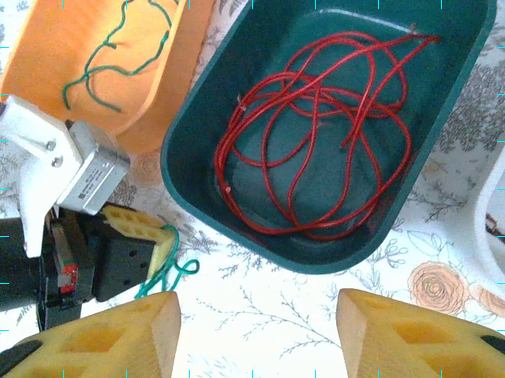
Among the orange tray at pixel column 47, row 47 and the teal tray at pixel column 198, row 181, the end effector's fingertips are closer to the teal tray.
